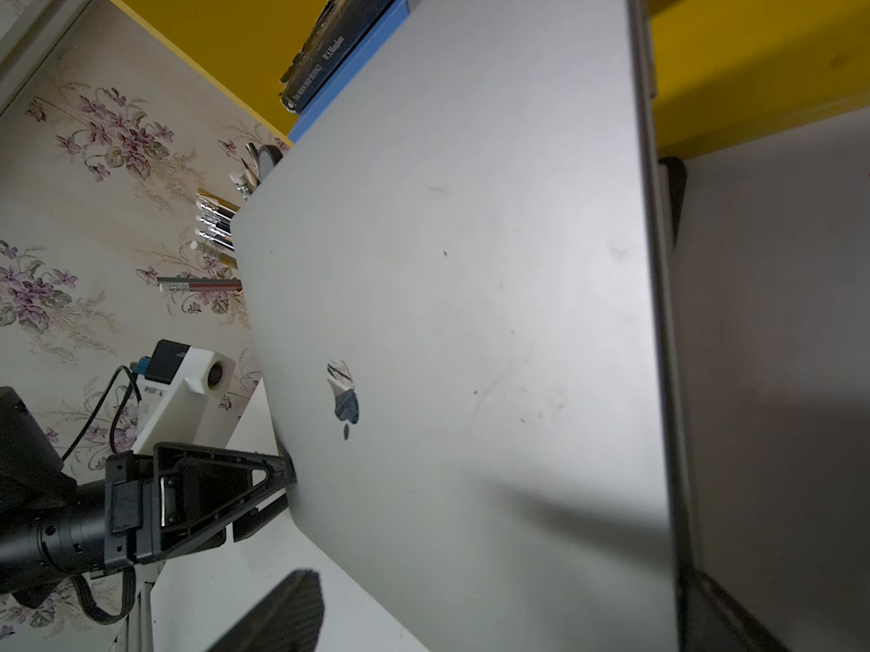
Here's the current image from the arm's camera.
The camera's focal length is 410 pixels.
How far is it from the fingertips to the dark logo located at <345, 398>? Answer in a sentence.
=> The fingertips are 4.7 in from the dark logo located at <345, 398>.
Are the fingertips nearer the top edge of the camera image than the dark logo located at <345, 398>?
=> No.
